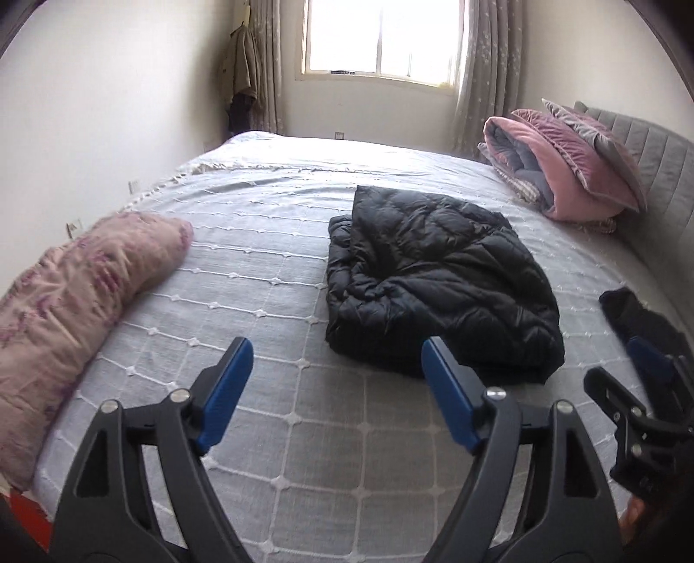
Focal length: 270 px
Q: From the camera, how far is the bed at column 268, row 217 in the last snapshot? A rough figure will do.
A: 554 mm
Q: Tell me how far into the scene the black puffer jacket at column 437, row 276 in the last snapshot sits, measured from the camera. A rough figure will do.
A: 265 mm
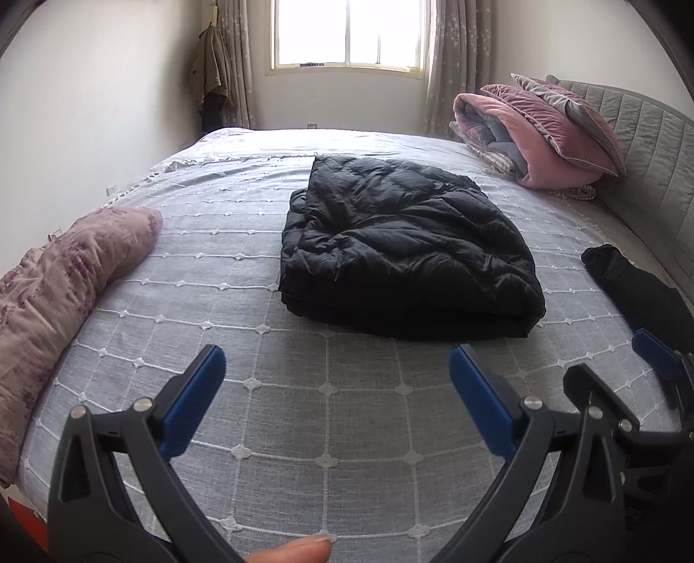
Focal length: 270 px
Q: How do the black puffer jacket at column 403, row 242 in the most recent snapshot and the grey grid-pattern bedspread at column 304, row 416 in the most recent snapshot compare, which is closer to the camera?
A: the grey grid-pattern bedspread
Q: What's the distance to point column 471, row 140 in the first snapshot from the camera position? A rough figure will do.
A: 1892 mm
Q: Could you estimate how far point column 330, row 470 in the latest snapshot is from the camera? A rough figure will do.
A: 166 mm
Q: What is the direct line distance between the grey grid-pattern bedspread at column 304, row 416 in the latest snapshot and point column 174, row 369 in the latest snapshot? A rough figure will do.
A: 146 mm
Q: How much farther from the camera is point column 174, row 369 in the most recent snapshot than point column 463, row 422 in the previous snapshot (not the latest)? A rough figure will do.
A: 159 mm
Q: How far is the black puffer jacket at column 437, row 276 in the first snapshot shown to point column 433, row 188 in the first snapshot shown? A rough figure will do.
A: 630 mm
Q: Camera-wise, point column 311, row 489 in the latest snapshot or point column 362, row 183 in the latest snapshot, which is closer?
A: point column 311, row 489 in the latest snapshot
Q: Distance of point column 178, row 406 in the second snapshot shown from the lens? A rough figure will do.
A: 65 mm
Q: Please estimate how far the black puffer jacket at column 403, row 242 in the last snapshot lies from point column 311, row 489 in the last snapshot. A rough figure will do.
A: 223 mm
